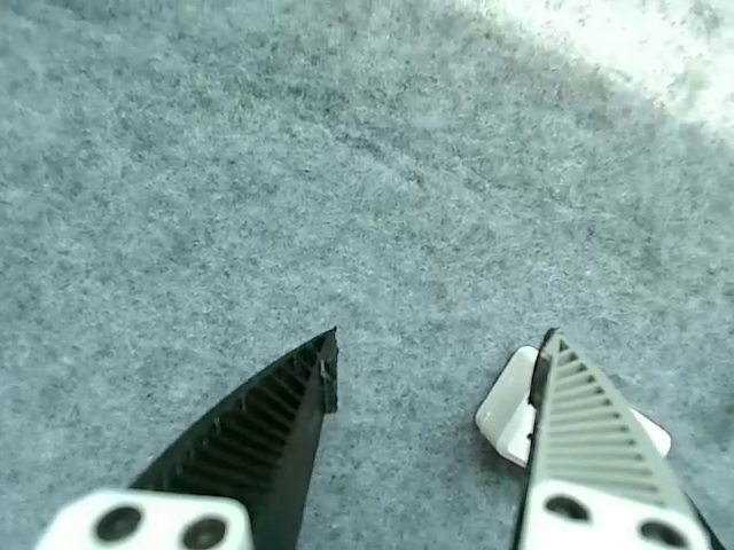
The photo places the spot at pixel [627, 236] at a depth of 14.7 cm.
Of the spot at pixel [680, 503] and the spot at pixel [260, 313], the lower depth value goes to the spot at pixel [680, 503].
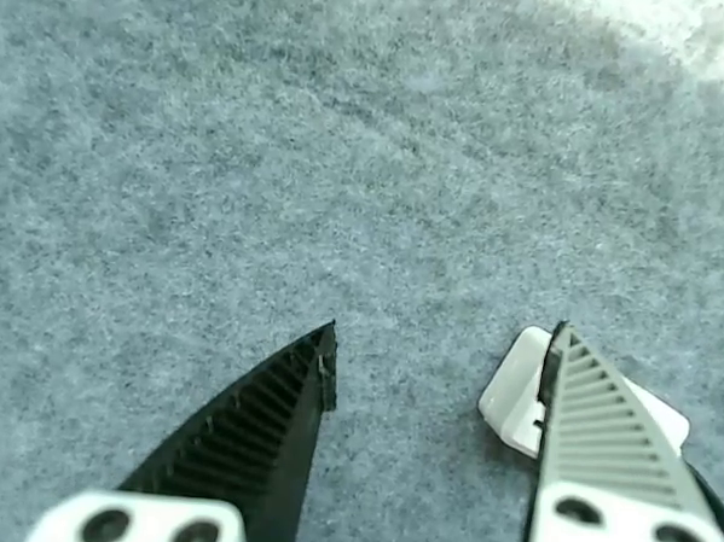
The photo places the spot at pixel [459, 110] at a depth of 13.6 cm.
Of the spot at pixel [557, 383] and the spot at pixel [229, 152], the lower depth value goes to the spot at pixel [557, 383].
